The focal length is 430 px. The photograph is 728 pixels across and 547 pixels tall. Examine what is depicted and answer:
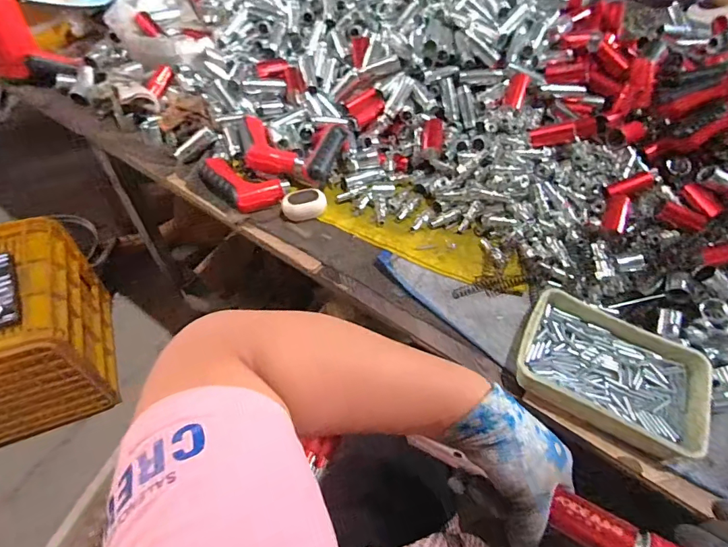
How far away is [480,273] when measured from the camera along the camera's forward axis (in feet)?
1.972

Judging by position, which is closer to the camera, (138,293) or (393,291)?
(393,291)

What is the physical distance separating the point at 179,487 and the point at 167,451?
2.4 centimetres

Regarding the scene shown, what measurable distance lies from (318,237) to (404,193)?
0.155m

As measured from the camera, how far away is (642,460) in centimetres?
46.4

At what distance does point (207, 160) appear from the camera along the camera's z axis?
2.183ft

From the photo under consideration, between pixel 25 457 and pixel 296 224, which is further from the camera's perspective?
pixel 25 457

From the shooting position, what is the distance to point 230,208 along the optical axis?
0.643m

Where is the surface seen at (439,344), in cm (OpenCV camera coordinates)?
(9.4, 8.9, 53.7)

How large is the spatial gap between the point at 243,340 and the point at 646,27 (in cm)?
115.2

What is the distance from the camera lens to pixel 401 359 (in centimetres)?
32.9

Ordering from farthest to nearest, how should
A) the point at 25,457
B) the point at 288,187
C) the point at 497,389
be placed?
the point at 25,457 → the point at 288,187 → the point at 497,389

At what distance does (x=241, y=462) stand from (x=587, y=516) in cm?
25.6

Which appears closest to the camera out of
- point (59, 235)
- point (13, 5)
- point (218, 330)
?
point (218, 330)

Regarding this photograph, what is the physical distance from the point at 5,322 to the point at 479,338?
802 millimetres

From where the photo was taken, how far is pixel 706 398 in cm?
47.8

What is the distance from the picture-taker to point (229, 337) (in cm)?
29.0

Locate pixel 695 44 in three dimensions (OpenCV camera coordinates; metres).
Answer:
(0.602, -0.415, 0.766)

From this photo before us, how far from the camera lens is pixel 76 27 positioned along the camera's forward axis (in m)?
0.885

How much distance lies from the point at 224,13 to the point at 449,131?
19.91 inches

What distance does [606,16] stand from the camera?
742mm

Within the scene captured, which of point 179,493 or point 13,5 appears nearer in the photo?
point 179,493

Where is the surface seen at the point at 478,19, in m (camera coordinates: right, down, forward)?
(0.191, -0.422, 0.712)
